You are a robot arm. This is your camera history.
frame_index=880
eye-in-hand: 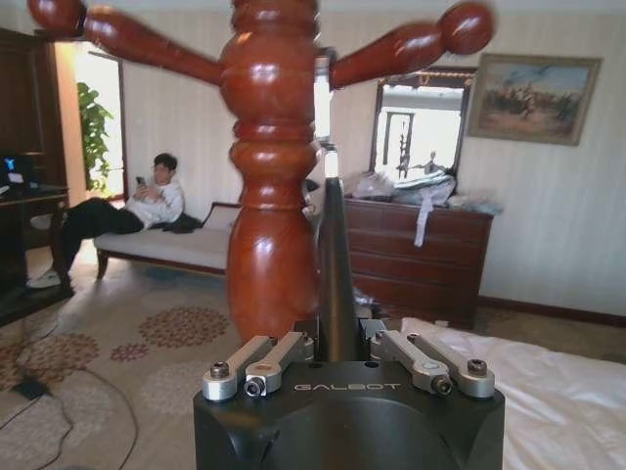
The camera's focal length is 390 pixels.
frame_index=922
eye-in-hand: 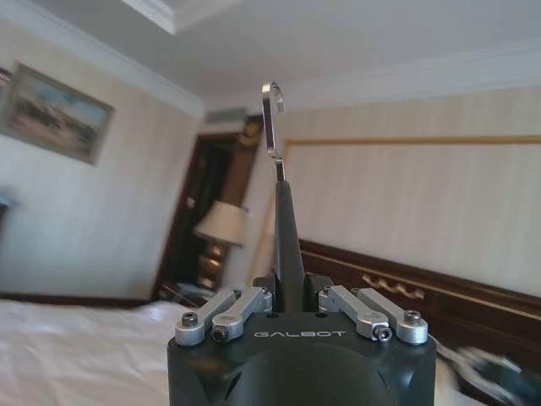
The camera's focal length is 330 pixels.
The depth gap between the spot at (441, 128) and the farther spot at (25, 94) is 2.5 feet.
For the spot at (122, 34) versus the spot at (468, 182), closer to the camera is the spot at (468, 182).
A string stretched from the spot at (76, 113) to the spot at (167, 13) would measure 4.3 feet.
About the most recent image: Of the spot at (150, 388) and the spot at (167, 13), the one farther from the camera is the spot at (167, 13).
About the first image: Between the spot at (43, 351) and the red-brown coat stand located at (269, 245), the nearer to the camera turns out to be the red-brown coat stand located at (269, 245).
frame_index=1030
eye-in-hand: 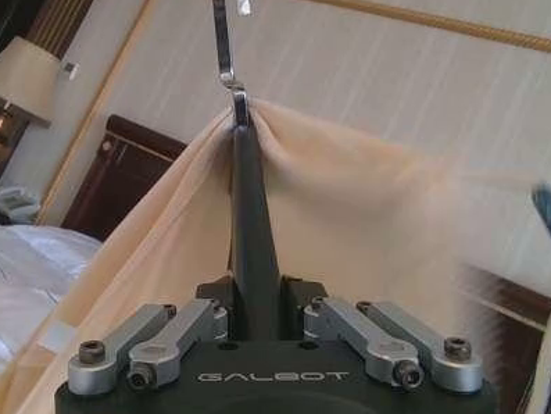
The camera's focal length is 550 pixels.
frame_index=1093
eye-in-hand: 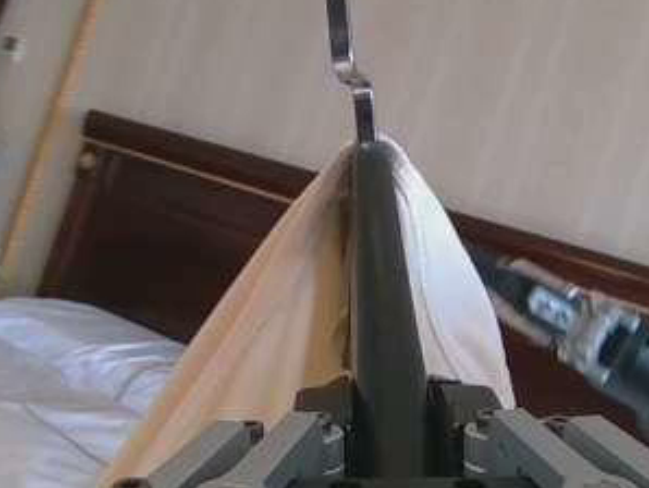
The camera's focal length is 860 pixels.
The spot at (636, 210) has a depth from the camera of 6.1 feet.
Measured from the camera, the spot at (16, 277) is 8.5 feet away.
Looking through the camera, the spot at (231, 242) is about 7.3 feet away.
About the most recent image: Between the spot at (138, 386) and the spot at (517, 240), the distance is 2.9 feet.
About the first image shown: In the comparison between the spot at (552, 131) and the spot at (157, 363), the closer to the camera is the spot at (157, 363).
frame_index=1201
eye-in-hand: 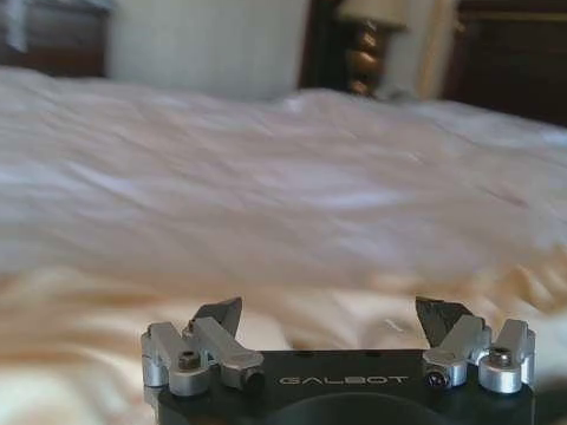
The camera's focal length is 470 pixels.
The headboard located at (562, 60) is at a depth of 6.1 feet.
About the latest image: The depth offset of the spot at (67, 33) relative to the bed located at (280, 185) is 6.5 feet.
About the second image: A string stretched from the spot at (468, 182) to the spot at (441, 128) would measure 1.3 feet.
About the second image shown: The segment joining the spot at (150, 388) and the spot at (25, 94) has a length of 9.6 feet.
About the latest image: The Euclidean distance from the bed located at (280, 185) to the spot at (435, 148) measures 1.7 feet.
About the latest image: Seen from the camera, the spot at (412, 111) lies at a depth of 6.2 feet.
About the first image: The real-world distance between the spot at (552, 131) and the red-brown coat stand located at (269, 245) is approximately 10.8 feet.
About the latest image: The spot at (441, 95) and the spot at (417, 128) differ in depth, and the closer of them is the spot at (417, 128).
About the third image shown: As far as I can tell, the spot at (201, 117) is 7.6 feet from the camera.
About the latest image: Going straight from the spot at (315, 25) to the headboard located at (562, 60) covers 7.6 feet.
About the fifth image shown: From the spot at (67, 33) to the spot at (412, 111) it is 6.9 feet.
